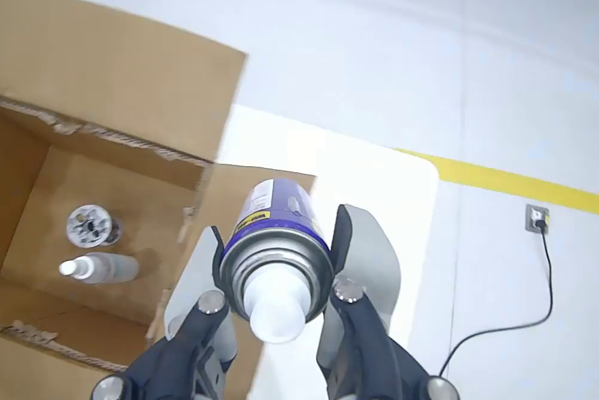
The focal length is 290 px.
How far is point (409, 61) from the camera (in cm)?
118.5
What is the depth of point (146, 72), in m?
0.296
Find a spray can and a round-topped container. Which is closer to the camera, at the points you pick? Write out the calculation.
Spray can: pixel (275, 217), depth ≈ 10.9 cm
Round-topped container: pixel (89, 227), depth ≈ 38.2 cm
Comparison: 10.9 < 38.2
Answer: spray can
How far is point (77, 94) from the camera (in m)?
0.296
